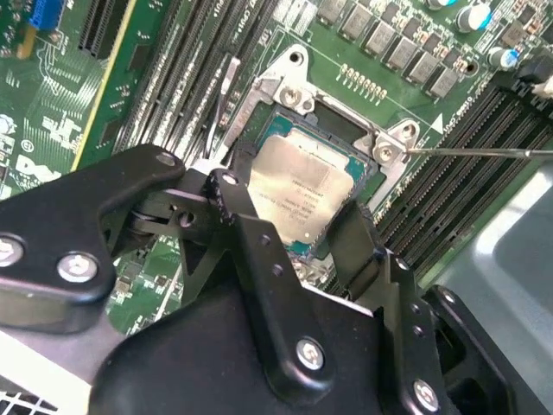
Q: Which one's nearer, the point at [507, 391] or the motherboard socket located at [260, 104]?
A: The point at [507, 391].
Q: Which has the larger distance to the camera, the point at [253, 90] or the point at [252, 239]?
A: The point at [253, 90].
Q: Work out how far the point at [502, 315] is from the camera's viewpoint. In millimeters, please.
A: 142 millimetres.
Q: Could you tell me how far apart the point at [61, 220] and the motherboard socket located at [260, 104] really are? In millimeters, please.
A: 93 millimetres.
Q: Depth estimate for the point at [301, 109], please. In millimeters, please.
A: 139 millimetres.
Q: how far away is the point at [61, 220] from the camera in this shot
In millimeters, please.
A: 67 millimetres.
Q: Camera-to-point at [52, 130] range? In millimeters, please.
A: 146 millimetres.
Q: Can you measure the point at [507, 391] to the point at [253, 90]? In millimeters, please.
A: 126 millimetres.
